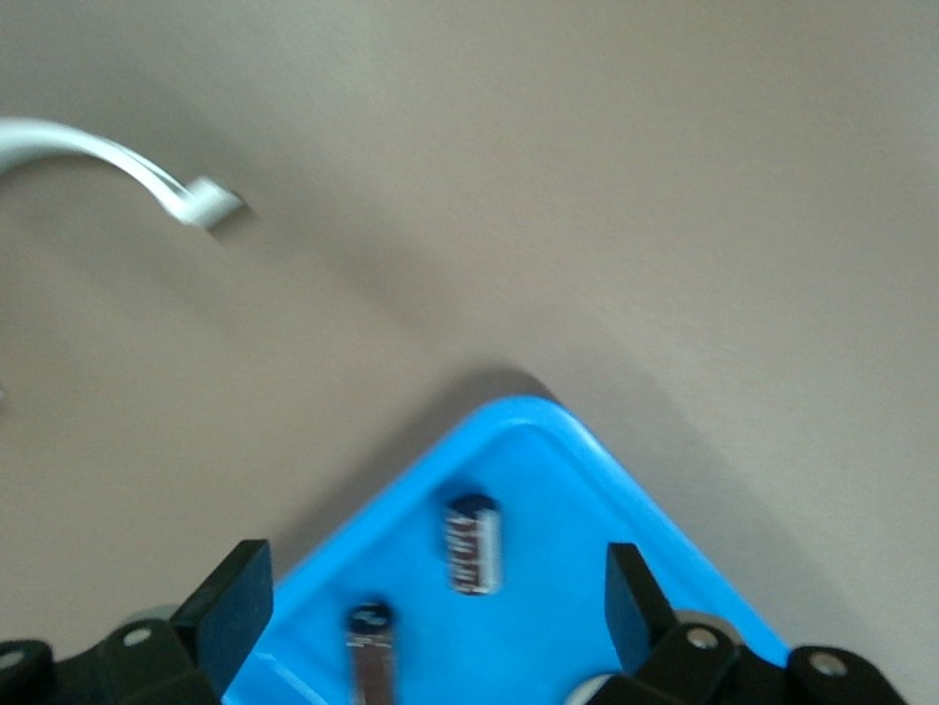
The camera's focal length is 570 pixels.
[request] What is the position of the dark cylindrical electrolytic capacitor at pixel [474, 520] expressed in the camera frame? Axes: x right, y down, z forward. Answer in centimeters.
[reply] (0.0, 8.0, 28.3)
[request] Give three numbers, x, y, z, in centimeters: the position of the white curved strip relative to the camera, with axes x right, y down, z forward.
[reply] (-12.7, -7.2, 26.4)
